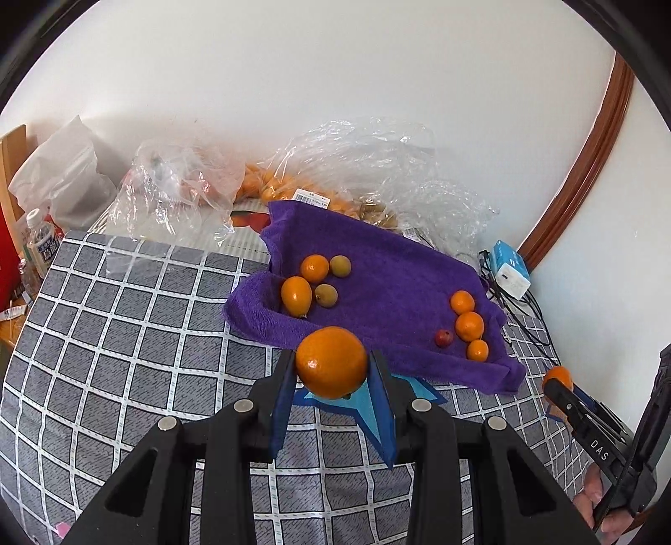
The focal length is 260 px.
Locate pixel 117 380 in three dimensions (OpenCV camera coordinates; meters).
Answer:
(-0.181, 0.075, 0.152)

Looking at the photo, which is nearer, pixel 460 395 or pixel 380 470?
pixel 380 470

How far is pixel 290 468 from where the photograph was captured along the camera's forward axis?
164mm

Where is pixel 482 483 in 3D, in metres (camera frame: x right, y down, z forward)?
(0.042, 0.054, 0.048)

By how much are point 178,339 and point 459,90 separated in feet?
1.881

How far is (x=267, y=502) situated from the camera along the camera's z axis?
138 millimetres

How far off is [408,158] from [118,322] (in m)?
0.488

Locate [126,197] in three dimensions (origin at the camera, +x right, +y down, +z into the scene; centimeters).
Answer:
(-25.0, -11.5, 22.5)

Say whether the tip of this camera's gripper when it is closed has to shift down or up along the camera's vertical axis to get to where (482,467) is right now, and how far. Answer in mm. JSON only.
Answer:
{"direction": "down", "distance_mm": 17}

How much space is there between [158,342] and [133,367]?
0.035m

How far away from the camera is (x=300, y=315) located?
25.1cm

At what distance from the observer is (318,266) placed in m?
0.286

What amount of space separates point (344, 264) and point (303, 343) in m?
0.207

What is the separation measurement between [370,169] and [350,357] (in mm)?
388

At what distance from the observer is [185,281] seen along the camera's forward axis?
0.239 metres

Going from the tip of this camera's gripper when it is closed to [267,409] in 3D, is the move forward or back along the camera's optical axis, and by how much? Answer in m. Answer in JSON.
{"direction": "back", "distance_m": 0.055}

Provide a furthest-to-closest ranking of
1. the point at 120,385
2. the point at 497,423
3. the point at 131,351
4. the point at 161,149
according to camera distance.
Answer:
the point at 161,149, the point at 131,351, the point at 120,385, the point at 497,423

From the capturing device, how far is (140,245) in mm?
233

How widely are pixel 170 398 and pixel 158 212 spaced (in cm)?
21.8

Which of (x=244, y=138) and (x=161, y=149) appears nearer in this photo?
(x=161, y=149)

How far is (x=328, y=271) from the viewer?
319mm

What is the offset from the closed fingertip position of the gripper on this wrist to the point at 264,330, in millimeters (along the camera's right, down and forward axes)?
(-60, 0, 93)

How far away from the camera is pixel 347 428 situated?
20.4 centimetres

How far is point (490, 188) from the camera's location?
475 mm

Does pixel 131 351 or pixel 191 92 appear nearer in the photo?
pixel 131 351

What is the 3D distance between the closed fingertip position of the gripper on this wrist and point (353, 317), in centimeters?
15.6

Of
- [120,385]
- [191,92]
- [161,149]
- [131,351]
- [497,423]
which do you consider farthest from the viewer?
[191,92]
